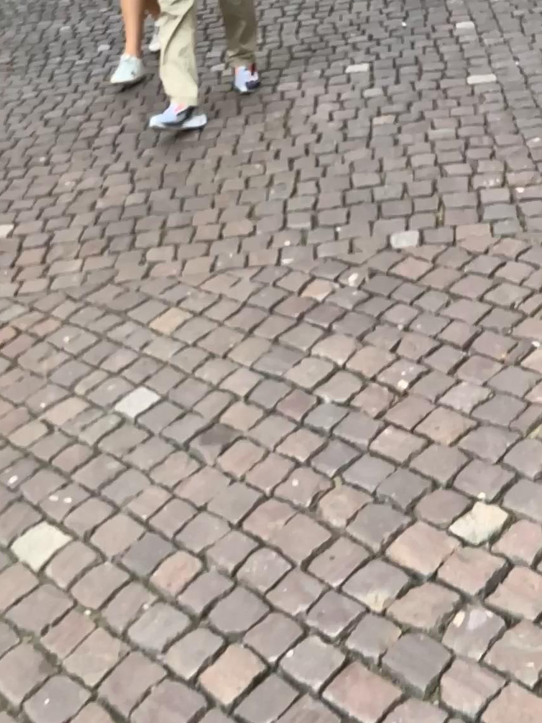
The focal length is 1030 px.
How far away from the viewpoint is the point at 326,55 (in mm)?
4494

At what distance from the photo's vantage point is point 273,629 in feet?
6.27

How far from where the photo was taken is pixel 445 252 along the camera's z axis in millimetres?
2928

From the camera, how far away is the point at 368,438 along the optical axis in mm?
2309

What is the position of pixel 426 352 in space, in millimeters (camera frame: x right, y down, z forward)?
(381, -24, 2533)

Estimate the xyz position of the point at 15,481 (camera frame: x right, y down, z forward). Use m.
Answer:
(-0.60, 0.28, 2.43)

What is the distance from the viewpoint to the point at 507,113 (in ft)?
12.2

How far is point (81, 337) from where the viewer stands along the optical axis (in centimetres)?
291

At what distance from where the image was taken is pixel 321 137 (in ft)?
12.5

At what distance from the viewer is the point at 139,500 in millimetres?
2281

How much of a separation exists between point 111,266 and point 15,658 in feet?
5.01

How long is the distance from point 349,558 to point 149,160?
233 centimetres

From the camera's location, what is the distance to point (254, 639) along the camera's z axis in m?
1.90

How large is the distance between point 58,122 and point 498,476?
3.06 m

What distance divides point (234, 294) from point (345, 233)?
17.0 inches

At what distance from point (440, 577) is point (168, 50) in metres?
3.23

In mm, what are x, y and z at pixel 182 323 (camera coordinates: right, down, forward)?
(-247, -106, 2871)
